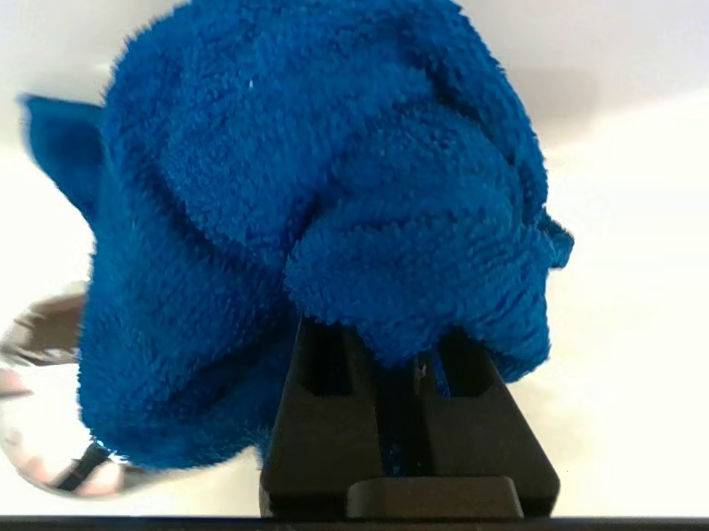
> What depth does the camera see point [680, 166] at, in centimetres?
16.0 cm.
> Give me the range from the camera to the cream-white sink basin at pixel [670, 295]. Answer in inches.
6.5 in.
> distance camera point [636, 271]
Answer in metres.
0.166 m.
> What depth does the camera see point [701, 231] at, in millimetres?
161 mm.
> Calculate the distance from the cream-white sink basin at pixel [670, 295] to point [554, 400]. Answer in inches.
2.1 in.
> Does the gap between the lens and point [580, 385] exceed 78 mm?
Yes.
